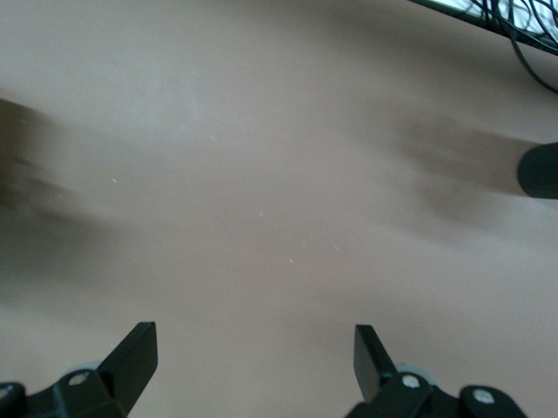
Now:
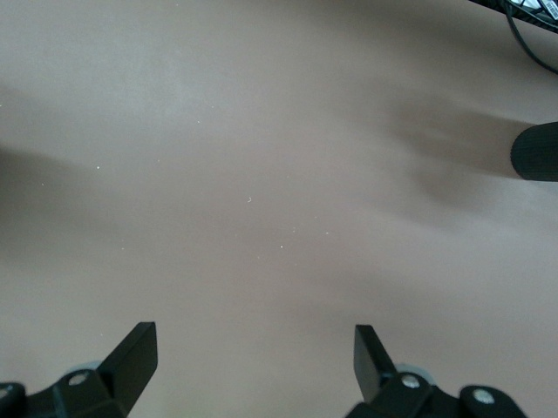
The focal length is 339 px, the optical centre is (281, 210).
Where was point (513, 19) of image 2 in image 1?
[517, 43]
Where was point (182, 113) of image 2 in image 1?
[197, 129]
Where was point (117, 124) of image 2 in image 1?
[134, 139]
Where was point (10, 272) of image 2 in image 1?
[26, 280]
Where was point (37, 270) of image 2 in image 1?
[51, 279]
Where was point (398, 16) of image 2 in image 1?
[405, 39]
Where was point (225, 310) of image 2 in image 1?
[234, 322]
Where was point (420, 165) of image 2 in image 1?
[427, 182]
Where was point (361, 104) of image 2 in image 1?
[369, 122]
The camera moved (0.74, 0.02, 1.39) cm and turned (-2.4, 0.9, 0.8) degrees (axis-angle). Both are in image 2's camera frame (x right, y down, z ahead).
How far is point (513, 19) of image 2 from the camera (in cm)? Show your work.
In image 1: (517, 43)
Lens distortion: small
Without the rotation = (517, 43) rotated by (2.4, -0.9, -0.8) degrees = (512, 24)
Parallax in y = 24 - 19 = 5 px, too small to triangulate
Depth by eye ≈ 55.2 cm
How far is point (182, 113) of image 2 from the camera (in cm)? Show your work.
In image 1: (197, 129)
Lens distortion: small
Without the rotation = (197, 129) rotated by (2.4, -0.9, -0.8) degrees = (189, 115)
Parallax in x = 189 - 182 = 7 px, too small to triangulate
Depth by eye ≈ 57.1 cm
